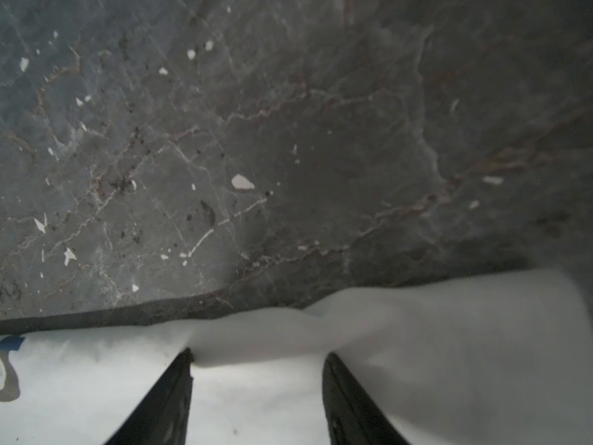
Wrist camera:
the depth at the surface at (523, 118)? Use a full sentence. By my estimate, the surface at (523, 118) is 7 centimetres from the camera.
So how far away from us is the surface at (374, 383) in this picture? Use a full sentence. The camera is separated from the surface at (374, 383) by 9 centimetres.
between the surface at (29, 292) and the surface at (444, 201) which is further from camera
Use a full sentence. Checking the surface at (29, 292) against the surface at (444, 201), the farther from the camera turns out to be the surface at (29, 292).
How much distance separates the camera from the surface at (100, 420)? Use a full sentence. Looking through the camera, the surface at (100, 420) is about 13 centimetres away.
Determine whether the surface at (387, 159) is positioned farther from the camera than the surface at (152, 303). No
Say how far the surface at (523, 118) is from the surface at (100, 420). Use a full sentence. The direct distance between the surface at (523, 118) and the surface at (100, 420) works out to 22 centimetres.
